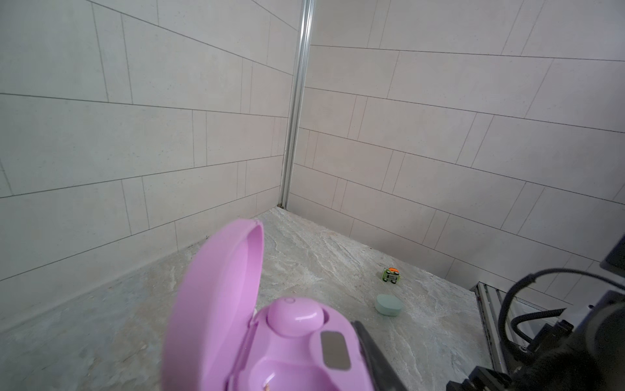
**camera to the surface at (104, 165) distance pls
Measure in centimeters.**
It's about 40.8 cm away.

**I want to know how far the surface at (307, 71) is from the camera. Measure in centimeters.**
78.6 cm from the camera.

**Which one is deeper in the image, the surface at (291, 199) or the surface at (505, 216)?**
The surface at (291, 199).

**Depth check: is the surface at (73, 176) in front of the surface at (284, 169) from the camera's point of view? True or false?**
true

